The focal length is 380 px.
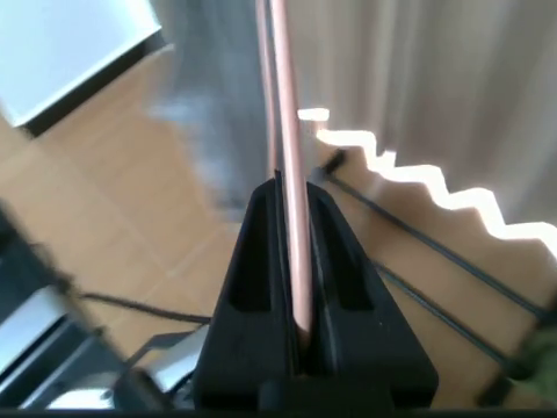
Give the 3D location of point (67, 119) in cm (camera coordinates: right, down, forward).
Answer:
(-102.8, -43.9, 179.3)

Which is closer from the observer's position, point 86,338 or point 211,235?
point 86,338

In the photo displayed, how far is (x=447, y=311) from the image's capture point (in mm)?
997

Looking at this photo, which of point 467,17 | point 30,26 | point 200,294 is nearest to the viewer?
point 467,17

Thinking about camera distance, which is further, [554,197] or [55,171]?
[55,171]

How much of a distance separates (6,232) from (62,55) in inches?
63.49

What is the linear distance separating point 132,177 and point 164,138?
208 millimetres

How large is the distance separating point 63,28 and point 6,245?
1623 millimetres

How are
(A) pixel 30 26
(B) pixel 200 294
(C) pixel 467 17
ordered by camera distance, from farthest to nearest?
1. (A) pixel 30 26
2. (B) pixel 200 294
3. (C) pixel 467 17

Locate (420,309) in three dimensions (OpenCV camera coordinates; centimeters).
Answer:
(37.5, 26.6, 101.3)

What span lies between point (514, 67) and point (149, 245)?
45.62 inches

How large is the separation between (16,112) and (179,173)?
0.958m

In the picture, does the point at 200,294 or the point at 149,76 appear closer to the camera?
the point at 200,294

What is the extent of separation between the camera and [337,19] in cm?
96.1

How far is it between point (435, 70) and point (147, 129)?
118.4 cm

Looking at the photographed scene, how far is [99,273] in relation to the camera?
51.36 inches

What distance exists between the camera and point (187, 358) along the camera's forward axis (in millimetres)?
807

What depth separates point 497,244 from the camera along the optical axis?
1049mm

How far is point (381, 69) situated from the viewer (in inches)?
39.71

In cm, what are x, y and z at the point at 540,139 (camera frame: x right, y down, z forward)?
(58.4, -15.4, 86.3)

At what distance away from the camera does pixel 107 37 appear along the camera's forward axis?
1.832 meters

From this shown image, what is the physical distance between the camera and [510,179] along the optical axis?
3.252ft

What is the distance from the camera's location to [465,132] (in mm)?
979
